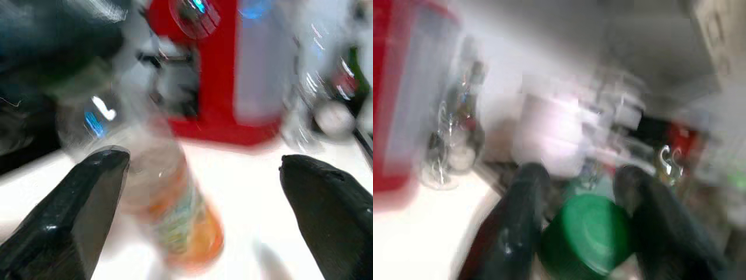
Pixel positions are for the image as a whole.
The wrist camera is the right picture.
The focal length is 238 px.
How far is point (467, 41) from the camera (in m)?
0.525
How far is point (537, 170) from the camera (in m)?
0.091
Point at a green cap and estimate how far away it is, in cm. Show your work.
Position in the image: (585, 233)
Opposite edges: (542, 237), (632, 237)
Span in pixels = 632 - 542 = 90 px
True span ≈ 2.9 cm
Depth = focal length * true span / span in pixels = 238 * 2.9 / 90 = 7.7 cm
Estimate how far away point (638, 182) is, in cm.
8.4
